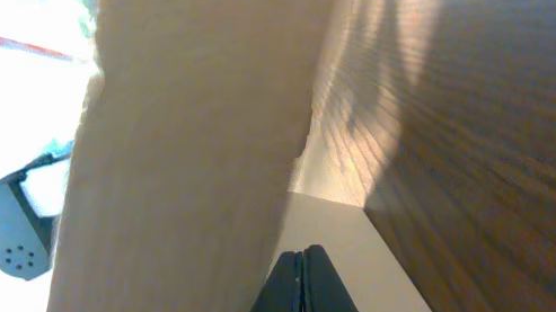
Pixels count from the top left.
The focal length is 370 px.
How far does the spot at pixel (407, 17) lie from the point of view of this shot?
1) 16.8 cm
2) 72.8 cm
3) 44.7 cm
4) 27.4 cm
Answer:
4
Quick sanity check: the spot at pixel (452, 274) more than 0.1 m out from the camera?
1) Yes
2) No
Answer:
1
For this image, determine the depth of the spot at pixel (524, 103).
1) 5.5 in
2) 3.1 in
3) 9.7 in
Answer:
1
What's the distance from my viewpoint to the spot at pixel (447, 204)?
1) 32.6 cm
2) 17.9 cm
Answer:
2
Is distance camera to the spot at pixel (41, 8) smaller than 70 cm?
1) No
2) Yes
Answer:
1
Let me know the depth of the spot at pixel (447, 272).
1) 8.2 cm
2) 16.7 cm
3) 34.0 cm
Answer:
2
